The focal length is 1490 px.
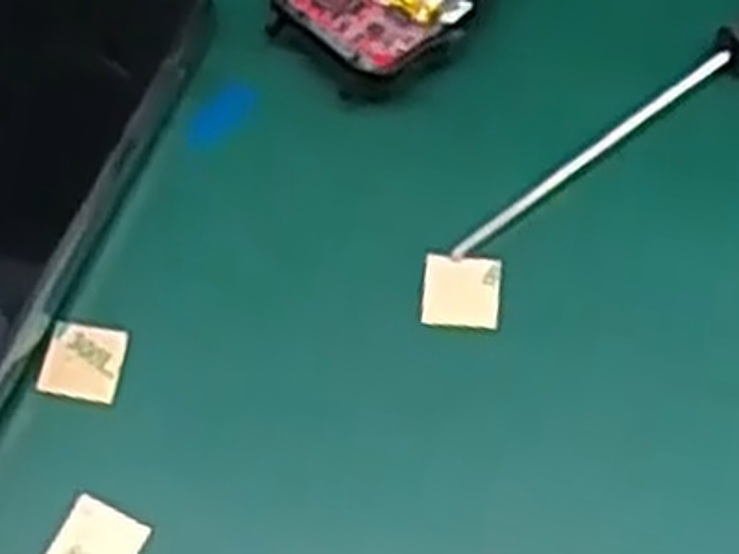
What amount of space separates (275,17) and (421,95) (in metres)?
0.035

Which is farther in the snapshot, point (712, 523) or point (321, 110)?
point (321, 110)

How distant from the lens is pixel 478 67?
0.321 meters

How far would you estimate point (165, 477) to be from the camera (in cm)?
29.0

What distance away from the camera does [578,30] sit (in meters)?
0.322

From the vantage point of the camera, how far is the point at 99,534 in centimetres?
28.7

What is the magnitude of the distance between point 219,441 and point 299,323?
0.029 m

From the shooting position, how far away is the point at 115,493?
0.949ft

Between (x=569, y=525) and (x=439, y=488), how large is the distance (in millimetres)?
26

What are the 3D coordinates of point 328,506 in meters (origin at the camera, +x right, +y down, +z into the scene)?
(-0.008, 0.044, 0.285)

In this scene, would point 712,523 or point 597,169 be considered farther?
point 597,169

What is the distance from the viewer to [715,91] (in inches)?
12.50

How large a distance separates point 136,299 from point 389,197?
2.21 inches

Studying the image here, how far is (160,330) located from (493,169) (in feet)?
0.252

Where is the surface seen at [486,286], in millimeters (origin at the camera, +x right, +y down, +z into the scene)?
(24, 2, 305)

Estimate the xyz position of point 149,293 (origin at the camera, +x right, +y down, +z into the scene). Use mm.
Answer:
(-45, 3, 304)

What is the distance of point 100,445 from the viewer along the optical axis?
0.962 feet

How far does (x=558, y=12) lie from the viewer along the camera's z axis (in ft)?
1.063

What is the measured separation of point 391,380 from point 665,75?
8.9 centimetres

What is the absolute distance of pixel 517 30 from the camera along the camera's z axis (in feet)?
1.059
